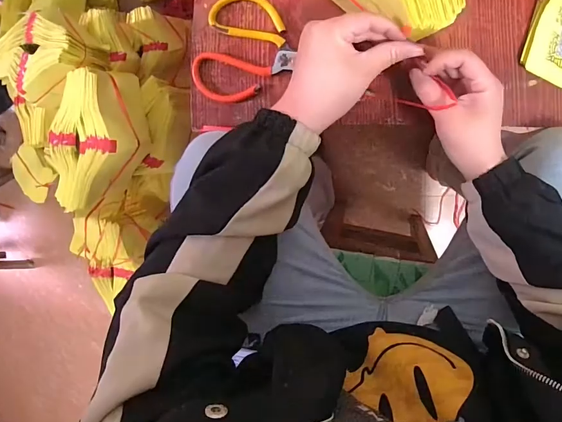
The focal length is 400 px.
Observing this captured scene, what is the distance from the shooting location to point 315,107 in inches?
13.60

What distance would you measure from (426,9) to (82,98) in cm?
41.8

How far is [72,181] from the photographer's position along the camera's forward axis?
48.0 centimetres

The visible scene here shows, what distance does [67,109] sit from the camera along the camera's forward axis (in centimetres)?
46.1

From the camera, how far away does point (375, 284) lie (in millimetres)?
610

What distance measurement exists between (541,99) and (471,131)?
17.9cm

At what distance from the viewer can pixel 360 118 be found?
453mm

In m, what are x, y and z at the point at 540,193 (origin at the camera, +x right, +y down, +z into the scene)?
(0.244, -0.015, 0.316)

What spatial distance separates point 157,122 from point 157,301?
1.146 feet

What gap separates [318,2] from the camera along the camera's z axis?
0.42 metres

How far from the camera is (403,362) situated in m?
0.30

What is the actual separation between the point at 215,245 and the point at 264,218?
0.165 feet

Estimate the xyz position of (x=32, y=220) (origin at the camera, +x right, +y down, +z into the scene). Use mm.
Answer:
(-829, 42, 1108)

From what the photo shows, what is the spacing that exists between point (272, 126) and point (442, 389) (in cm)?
25.7

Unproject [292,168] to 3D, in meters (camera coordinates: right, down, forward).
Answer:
(0.010, -0.037, 0.351)

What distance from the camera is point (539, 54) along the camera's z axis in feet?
1.27

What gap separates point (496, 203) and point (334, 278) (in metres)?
0.22

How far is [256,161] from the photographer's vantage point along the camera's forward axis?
0.34 meters
